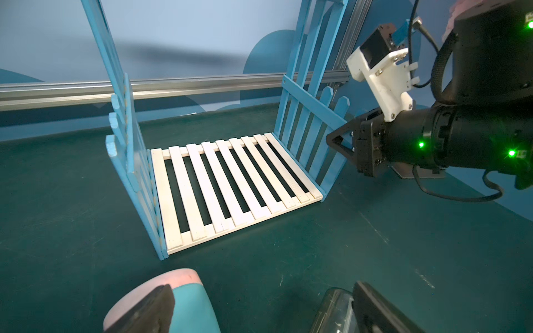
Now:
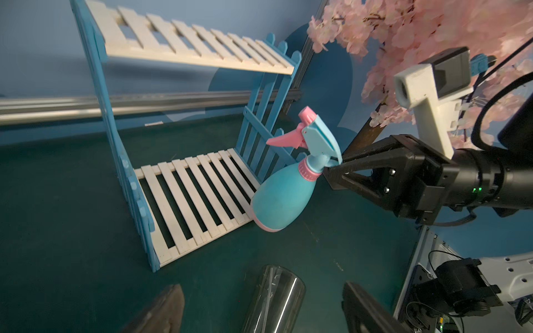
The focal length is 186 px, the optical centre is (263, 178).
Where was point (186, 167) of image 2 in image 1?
[216, 150]
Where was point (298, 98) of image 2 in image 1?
[346, 80]
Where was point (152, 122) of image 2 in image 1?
[186, 113]
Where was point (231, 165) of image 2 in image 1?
[268, 150]
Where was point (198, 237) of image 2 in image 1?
[218, 224]
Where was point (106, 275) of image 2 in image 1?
[112, 260]
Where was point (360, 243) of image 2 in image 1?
[458, 252]
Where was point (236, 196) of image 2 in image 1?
[272, 182]
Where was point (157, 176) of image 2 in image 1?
[184, 157]
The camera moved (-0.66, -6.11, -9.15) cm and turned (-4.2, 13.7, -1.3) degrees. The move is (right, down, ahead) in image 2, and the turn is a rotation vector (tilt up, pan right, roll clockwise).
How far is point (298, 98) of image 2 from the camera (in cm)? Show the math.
Match in image 1: (346, 80)
Lens distortion: small, but non-square pixels can throw off triangulation
Depth by eye ≈ 78.0 cm
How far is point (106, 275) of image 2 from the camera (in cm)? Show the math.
Match in image 1: (112, 260)
Lens distortion: small, but non-square pixels can throw off triangulation
Depth by eye ≈ 28.2 cm
